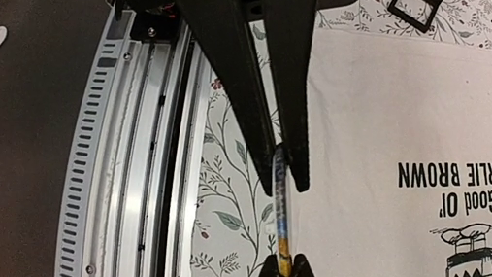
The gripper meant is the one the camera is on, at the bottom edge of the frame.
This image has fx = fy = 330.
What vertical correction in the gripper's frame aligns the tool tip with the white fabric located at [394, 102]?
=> Down 9.2 cm.
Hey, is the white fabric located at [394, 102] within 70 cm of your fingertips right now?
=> Yes.
